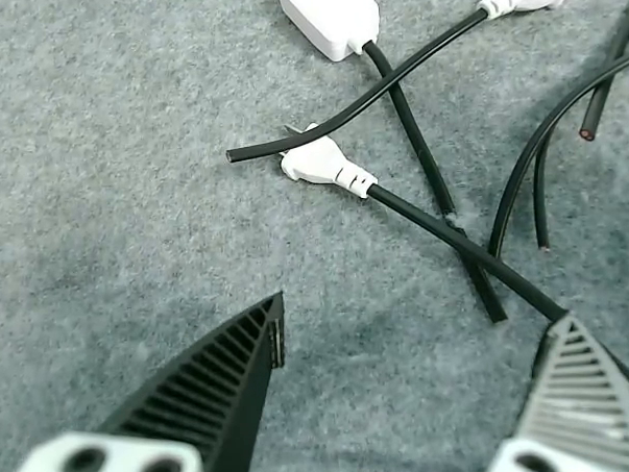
Please compute the straight-line distance between the loose white plug at [328, 162] and the socket at [333, 15].
=> 71 mm
Please compute the straight-line distance between the spot at [386, 9] and the spot at [295, 69].
=> 52 mm
Please compute the straight-line distance between the spot at [288, 294] and the spot at [247, 63].
=> 121 mm
Please compute the straight-line distance between the spot at [90, 457] and the spot at [310, 318].
=> 112 mm
How far is the loose white plug at [328, 162] from where the picture was taken?
=> 190 mm
